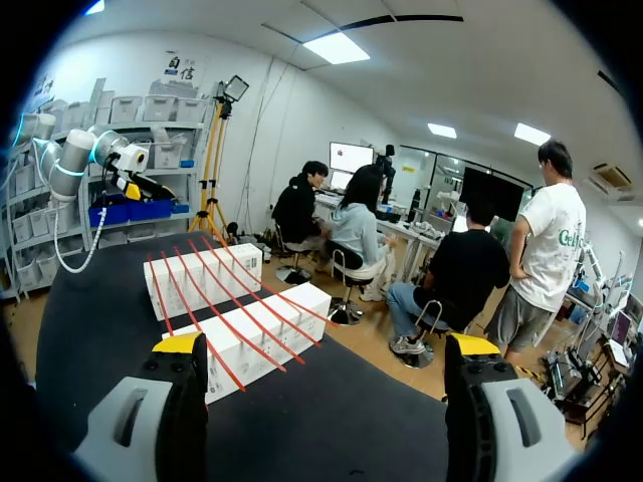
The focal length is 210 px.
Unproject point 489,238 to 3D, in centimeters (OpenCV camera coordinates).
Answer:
(92.8, -4.1, 94.8)

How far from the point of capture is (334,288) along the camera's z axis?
2065 millimetres

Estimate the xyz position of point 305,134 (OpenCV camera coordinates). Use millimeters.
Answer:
(-333, -1758, 3000)

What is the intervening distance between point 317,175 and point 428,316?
141.4cm

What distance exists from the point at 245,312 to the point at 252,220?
2787 mm

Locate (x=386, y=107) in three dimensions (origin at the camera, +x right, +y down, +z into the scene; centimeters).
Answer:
(118.1, -274.6, 346.0)

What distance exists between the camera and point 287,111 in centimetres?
259.6

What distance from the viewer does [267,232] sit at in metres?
2.832

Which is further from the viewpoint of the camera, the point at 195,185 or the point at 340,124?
the point at 340,124

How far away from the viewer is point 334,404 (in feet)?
0.871

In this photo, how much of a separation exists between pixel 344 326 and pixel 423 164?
491.8 cm

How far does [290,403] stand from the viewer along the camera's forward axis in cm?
25.5

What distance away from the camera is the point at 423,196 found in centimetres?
499.7

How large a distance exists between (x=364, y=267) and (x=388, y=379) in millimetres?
1052

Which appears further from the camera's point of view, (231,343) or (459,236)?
(459,236)

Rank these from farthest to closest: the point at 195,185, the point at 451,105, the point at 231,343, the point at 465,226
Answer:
the point at 451,105, the point at 195,185, the point at 465,226, the point at 231,343

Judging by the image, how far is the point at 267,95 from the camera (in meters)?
2.253

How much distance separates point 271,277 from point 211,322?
71.94 inches

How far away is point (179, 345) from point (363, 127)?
15.561 feet

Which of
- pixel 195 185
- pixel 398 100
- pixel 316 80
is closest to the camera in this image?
pixel 195 185

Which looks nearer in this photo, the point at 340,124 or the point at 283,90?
the point at 283,90

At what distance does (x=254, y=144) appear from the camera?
2.443 metres

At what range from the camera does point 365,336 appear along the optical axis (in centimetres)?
147.6
